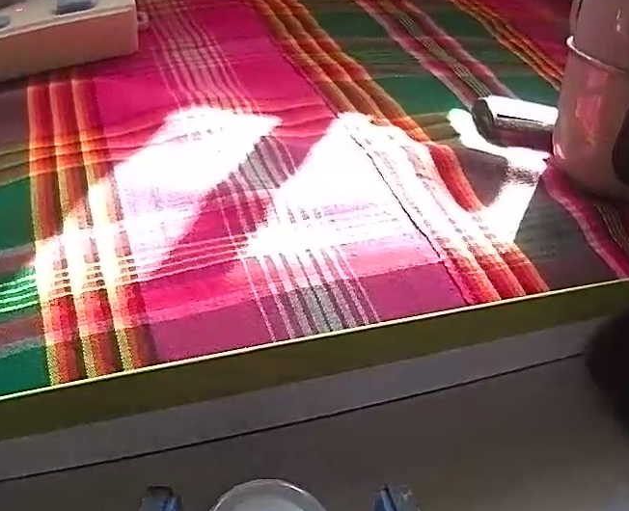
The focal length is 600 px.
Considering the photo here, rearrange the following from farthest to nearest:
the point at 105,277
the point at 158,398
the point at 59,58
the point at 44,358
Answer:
the point at 59,58 → the point at 105,277 → the point at 44,358 → the point at 158,398

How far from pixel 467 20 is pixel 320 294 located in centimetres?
26.3

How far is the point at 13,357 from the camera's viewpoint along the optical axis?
148 millimetres

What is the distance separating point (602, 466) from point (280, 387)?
9.6cm

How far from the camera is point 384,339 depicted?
130 mm

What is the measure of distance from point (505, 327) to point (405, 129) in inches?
5.05

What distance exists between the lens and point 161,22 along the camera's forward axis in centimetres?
30.1

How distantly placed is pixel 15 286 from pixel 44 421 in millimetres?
70

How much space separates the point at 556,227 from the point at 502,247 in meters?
0.031

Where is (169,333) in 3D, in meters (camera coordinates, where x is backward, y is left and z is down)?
(-0.161, 0.040, 0.021)

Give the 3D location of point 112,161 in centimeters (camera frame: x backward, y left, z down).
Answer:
(-21.0, 7.4, -3.6)

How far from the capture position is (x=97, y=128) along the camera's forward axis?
0.737 ft

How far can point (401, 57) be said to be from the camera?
0.301m

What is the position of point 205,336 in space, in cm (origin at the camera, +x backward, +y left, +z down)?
(-16.1, 3.0, 2.2)

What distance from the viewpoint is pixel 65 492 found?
0.405 feet

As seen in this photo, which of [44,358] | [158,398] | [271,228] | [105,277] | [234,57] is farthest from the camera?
[234,57]

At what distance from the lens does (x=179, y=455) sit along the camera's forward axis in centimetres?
13.4

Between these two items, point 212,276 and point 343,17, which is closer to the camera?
point 212,276

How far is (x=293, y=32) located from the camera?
0.306 m

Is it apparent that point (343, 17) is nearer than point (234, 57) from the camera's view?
No

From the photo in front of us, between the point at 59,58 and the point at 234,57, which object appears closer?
the point at 59,58

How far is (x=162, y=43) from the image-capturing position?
282mm

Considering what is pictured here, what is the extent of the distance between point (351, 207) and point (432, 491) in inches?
4.08
